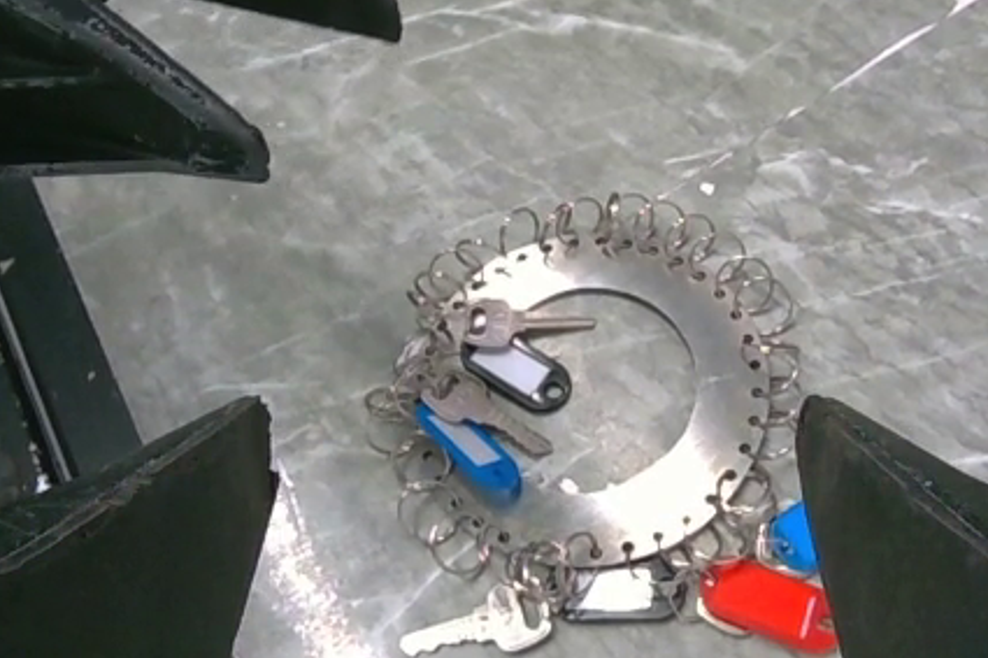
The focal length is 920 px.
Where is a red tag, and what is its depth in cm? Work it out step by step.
Location: (786, 610)
Edge pixels: (762, 635), (784, 574)
Span in the image = √((784 − 762)² + (635 − 574)²) = 65 px
Real span ≈ 2.1 cm
Depth = focal length × real span / span in the image = 920 × 2.1 / 65 = 29.7 cm
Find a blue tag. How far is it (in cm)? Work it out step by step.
Location: (796, 559)
Edge pixels: (785, 512), (800, 573)
Span in the image = √((800 − 785)² + (573 − 512)²) = 63 px
Real span ≈ 2.1 cm
Depth = focal length × real span / span in the image = 920 × 2.1 / 63 = 30.7 cm
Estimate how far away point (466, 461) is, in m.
0.332
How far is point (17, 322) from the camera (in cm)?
41.1
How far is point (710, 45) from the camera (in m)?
0.433
